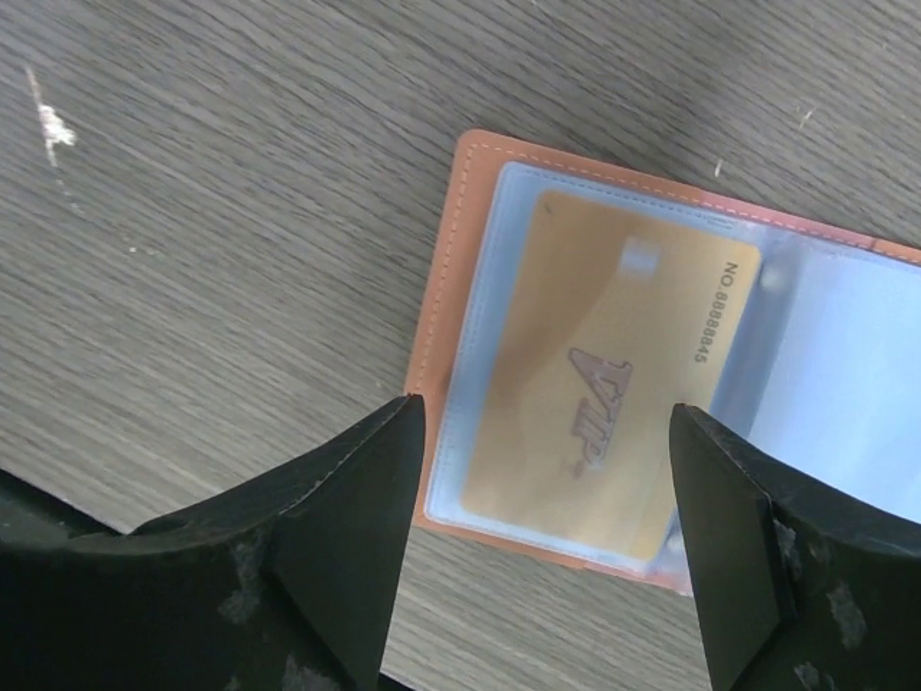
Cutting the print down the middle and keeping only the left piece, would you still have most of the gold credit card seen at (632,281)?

no

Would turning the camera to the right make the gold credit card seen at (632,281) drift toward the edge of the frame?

no

